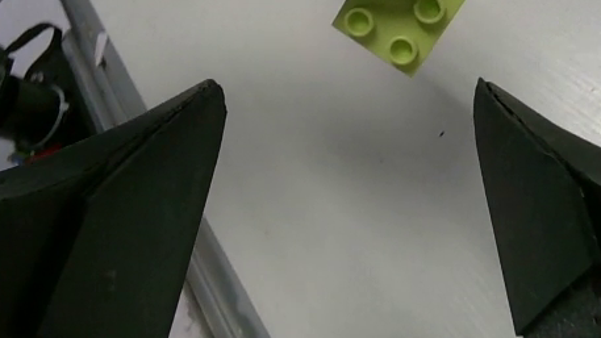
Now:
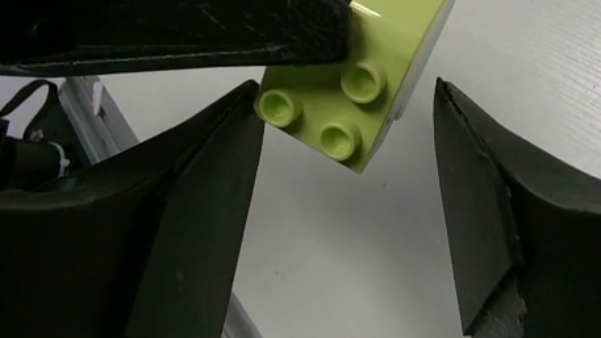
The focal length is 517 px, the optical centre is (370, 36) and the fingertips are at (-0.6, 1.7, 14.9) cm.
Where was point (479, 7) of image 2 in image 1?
[491, 2]
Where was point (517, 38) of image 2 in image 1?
[524, 37]
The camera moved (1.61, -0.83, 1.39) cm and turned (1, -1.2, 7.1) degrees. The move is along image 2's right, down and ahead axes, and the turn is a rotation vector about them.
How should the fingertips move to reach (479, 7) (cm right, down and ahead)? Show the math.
Same point in image 1: (491, 2)
Lens distortion: small
Without the rotation = (491, 2) rotated by (-1, 1.2, -7.1) degrees = (498, -5)
Parallax in x = 498 − 479 = 19 px
Pixels from centre = 498 − 370 = 128 px
Depth = (focal length × move right − pixels from centre × move ahead) ÷ parallax = (517 × 1.61 − 128 × 1.39) ÷ 19 = (832.37 − 177.92) ÷ 19 = 654.45 ÷ 19 = 34.4 cm
Right of the camera = (x − centre x) × depth ÷ focal length = (479 − 370) × 34.4 ÷ 517 = 7.3 cm
Down from the camera = (y − centre y) × depth ÷ focal length = (7 − 36) × 34.4 ÷ 517 = -1.9 cm
Offset = (right, down, depth) − fingertips = (7.3, -1.9, 34.4) − (-0.6, 1.7, 14.9) = (7.9, -3.6, 19.5) cm
Between the fingers? no
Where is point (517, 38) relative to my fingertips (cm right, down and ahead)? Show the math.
Same point in image 1: (524, 37)
Lens distortion: small
Without the rotation = (524, 37) rotated by (-1, 1.2, -7.1) degrees = (535, 26)
Parallax in x = 535 − 517 = 18 px
Pixels from centre = 535 − 370 = 165 px
Depth = (focal length × move right − pixels from centre × move ahead) ÷ parallax = (517 × 1.61 − 165 × 1.39) ÷ 18 = (832.37 − 229.35) ÷ 18 = 603.02 ÷ 18 = 33.5 cm
Right of the camera = (x − centre x) × depth ÷ focal length = (517 − 370) × 33.5 ÷ 517 = 9.5 cm
Down from the camera = (y − centre y) × depth ÷ focal length = (38 − 36) × 33.5 ÷ 517 = 0.1 cm
Offset = (right, down, depth) − fingertips = (9.5, 0.1, 33.5) − (-0.6, 1.7, 14.9) = (10.1, -1.6, 18.6) cm
Between the fingers? no
